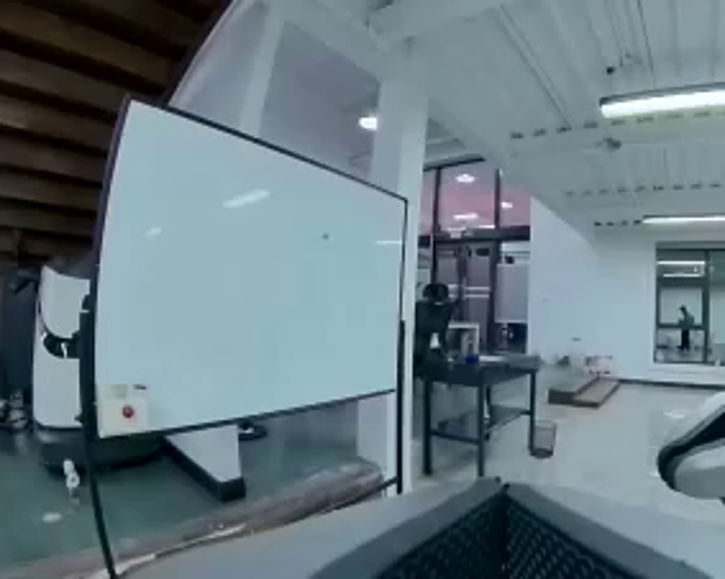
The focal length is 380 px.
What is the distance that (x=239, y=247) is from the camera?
1.27m

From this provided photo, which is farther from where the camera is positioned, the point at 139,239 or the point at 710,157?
the point at 710,157

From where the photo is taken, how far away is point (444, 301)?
13.707 ft

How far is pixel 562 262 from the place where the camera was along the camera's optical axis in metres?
4.89

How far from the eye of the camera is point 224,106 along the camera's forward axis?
6.398 feet

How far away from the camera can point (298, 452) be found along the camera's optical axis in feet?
8.02

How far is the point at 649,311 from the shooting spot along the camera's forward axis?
412.1cm

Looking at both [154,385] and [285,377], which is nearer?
[154,385]

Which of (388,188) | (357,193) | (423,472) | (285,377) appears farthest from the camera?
(423,472)

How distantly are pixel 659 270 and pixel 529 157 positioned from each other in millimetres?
2728

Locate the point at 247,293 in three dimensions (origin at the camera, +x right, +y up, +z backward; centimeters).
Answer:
(-36.7, -1.2, -128.6)

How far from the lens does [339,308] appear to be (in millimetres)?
1549

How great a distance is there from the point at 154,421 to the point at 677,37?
10.074 feet

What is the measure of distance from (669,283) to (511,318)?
2324 mm

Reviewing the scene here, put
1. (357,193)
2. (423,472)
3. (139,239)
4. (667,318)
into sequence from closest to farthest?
1. (139,239)
2. (357,193)
3. (423,472)
4. (667,318)

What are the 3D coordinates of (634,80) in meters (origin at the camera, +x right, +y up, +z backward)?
(1.782, 1.525, -2.050)

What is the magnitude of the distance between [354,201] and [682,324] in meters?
4.91

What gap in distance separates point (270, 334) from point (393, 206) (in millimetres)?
802

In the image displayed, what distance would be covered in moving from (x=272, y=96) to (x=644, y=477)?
401.1 cm

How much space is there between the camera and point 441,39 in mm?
2231

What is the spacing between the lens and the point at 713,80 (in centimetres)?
173.2

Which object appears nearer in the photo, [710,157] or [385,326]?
[385,326]

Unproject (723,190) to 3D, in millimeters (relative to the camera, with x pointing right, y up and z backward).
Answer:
(4205, 1276, -3213)
